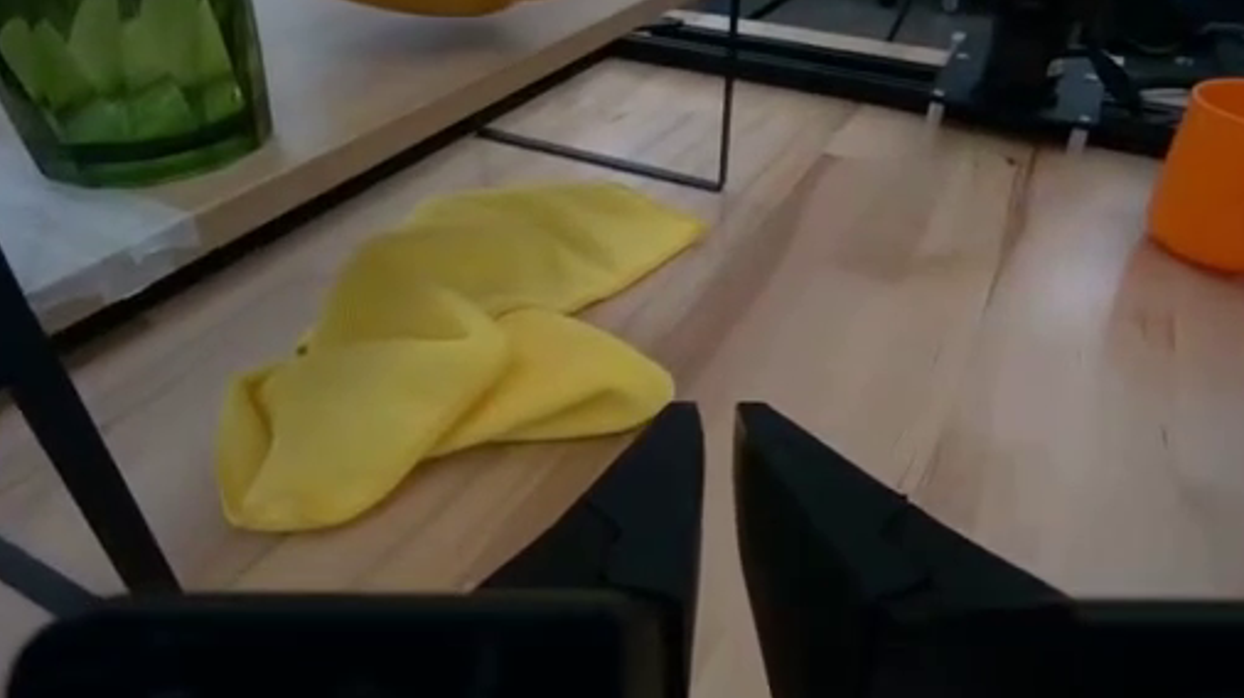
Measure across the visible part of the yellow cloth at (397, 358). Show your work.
True span ~ 21.5 cm
Edge pixels: (221, 416), (637, 280)
Apparent span = sqrt((637 - 221)**2 + (416 - 280)**2) = 438 px
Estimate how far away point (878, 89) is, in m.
0.68
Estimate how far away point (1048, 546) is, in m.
0.30
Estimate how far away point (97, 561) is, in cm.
29.0
